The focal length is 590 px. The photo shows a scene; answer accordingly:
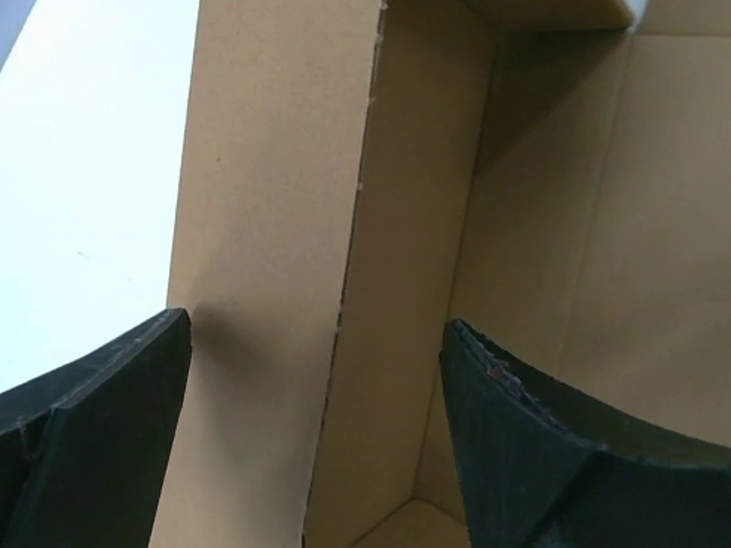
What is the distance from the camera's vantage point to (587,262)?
27.6cm

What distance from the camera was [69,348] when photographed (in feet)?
1.534

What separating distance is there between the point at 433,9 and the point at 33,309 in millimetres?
429

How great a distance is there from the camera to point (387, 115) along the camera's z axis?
22.6 centimetres

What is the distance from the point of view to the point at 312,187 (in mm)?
132

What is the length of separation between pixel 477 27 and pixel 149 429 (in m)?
0.226

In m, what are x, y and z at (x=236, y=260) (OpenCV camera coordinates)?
(-0.032, -0.003, 0.145)

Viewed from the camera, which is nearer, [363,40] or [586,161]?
[363,40]

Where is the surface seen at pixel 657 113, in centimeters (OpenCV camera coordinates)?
(12.7, -7.0, 25.9)

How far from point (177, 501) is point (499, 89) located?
233 millimetres

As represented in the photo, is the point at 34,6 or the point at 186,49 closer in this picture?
the point at 186,49

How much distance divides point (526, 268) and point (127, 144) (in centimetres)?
30.1

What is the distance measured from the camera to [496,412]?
0.321 feet

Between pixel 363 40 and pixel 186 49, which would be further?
pixel 186 49

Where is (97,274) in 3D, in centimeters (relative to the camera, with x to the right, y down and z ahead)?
(-21.0, 0.0, 44.5)

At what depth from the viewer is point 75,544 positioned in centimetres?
8.4

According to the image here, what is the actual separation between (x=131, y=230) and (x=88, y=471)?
0.365 m

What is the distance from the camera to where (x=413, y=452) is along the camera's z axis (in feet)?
1.042

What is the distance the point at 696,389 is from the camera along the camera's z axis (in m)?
0.259

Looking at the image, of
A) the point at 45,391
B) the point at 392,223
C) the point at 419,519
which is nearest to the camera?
the point at 45,391

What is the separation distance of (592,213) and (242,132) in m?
0.189

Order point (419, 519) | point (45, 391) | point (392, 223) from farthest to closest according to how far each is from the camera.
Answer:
point (419, 519) > point (392, 223) > point (45, 391)

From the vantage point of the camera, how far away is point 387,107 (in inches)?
8.85
